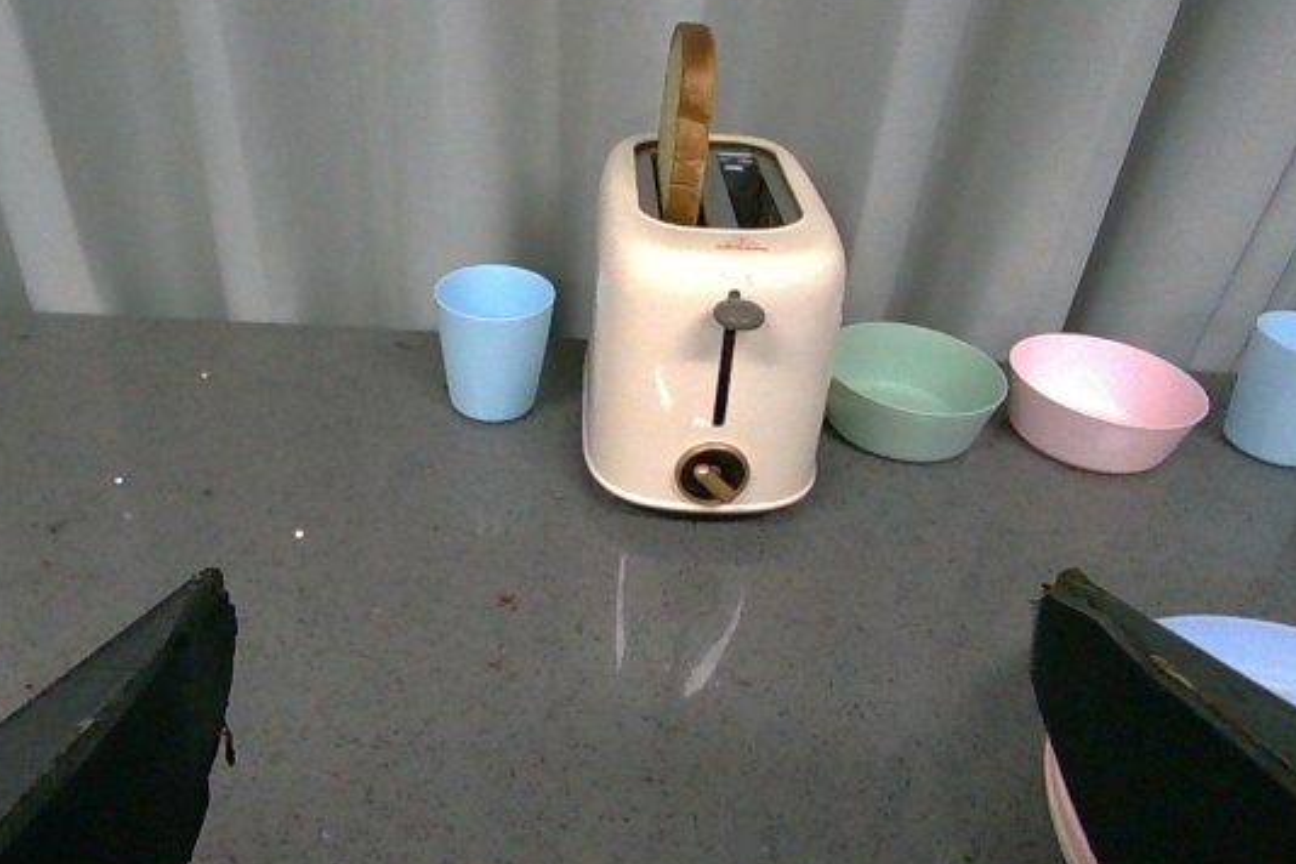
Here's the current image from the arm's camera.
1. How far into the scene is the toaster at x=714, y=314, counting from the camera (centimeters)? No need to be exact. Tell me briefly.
Along the camera's viewing axis, the toaster at x=714, y=314 is 47 centimeters out.
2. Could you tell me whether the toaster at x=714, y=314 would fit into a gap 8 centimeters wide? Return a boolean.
false
